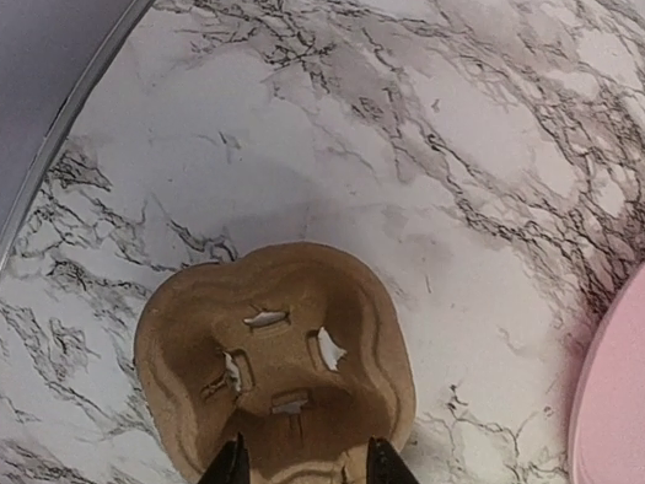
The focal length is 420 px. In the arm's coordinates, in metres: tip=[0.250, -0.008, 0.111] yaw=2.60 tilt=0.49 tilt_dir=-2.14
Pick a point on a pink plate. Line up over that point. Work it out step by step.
Pink plate: pixel (630, 413)
Going straight down, the gripper lands at: (304, 367)
Offset right in the picture ~ 0.201 m
Offset up in the picture ~ -0.049 m
Picture right, in the arm's axes = (cos(yaw), sin(yaw)) = (cos(2.60), sin(2.60)) = (-0.857, 0.516)
Picture up, in the arm's axes = (-sin(yaw), cos(yaw)) = (-0.516, -0.857)
Move = offset right * picture right + offset up * picture up = 0.201 * (-0.857, 0.516) + (-0.049) * (-0.516, -0.857) = (-0.147, 0.146) m
New position = tip + move = (0.250, -0.008) + (-0.147, 0.146) = (0.103, 0.138) m
Length of the move = sqrt((-0.147)**2 + 0.146**2) = 0.207 m
Lined up before the move (within 0.02 m)? 0.207 >= 0.02, so no
